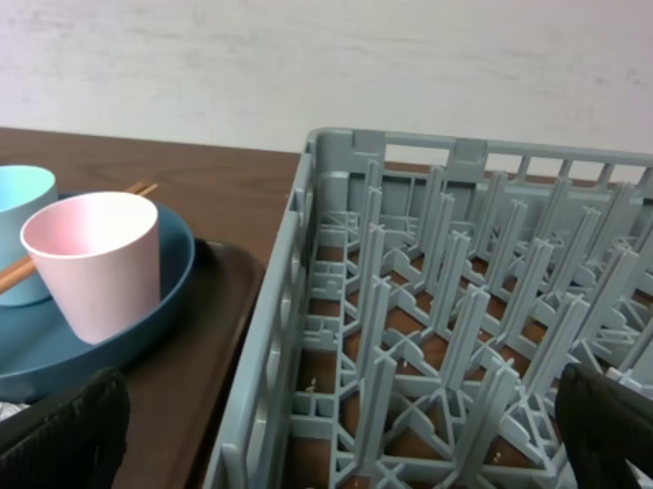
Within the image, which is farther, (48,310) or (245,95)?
(245,95)

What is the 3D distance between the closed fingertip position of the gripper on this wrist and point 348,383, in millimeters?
189

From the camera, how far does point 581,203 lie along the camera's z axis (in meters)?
0.374

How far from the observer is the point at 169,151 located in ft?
1.923

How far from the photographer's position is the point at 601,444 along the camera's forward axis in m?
0.081

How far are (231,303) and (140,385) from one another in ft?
0.295

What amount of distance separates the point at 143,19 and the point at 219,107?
0.435ft

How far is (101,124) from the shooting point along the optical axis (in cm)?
61.2

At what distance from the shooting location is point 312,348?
30.5 centimetres

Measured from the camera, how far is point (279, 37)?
53.0 cm

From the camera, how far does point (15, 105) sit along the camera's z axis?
60.9 cm

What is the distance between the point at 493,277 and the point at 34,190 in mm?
352

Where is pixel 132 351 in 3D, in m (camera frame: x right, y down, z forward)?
(-0.119, 0.066, 0.273)

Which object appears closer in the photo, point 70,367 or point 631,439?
point 631,439

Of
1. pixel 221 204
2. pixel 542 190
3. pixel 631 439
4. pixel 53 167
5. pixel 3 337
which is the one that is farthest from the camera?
pixel 53 167

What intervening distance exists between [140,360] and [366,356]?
0.150m

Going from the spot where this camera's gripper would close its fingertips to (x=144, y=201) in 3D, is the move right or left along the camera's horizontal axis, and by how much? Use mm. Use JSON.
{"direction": "left", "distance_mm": 119}

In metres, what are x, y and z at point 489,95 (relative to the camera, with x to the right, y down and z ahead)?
(0.203, -0.186, 0.544)

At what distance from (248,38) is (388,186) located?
27.5cm

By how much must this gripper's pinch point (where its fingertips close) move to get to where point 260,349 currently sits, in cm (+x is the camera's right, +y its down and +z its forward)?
(-2.7, 0.8, 8.3)

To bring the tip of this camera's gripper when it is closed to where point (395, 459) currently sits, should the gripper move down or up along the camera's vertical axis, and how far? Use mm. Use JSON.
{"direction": "down", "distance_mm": 79}

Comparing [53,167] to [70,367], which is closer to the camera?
[70,367]

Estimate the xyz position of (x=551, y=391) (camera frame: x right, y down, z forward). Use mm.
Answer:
(137, 90, 266)

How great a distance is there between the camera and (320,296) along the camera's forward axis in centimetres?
35.2

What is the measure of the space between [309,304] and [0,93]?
56.3 centimetres

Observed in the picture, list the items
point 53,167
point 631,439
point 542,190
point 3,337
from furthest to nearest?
point 53,167 → point 542,190 → point 3,337 → point 631,439

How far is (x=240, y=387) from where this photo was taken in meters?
0.163
